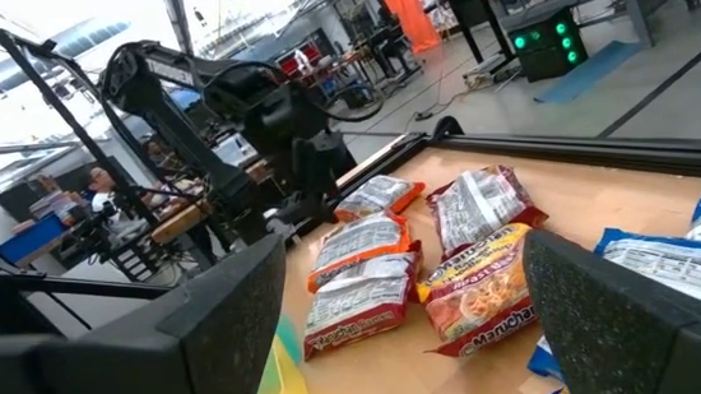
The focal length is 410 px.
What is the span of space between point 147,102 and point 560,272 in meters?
0.715

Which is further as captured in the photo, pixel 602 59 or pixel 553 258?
pixel 602 59

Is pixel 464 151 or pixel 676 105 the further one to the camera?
pixel 676 105

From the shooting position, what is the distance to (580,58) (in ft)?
10.301

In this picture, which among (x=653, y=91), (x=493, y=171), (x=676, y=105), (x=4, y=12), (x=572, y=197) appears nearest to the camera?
(x=572, y=197)

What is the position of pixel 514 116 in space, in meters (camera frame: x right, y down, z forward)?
(1.242, -0.608, 3.055)

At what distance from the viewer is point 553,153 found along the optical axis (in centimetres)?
49.9

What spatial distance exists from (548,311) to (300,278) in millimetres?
549

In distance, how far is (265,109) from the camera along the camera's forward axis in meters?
0.551

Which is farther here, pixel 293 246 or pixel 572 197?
pixel 293 246

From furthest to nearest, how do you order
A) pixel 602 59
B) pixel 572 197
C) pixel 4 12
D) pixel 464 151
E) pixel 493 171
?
1. pixel 4 12
2. pixel 602 59
3. pixel 464 151
4. pixel 493 171
5. pixel 572 197

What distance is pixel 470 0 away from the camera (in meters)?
3.651

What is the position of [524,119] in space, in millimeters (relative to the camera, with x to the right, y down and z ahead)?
(1263, -564, 2921)

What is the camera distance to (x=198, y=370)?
63mm

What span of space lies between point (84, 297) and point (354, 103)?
161.81 inches

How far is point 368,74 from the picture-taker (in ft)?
15.545

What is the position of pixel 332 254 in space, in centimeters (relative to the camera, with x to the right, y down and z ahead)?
(-2.3, 7.4, 53.9)

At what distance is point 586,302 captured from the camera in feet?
0.261

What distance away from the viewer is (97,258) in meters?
2.120

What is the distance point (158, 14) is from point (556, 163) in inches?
176.17

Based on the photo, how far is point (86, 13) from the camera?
3794 millimetres

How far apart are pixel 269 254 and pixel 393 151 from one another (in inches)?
30.53

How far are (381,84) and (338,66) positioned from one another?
1.784ft
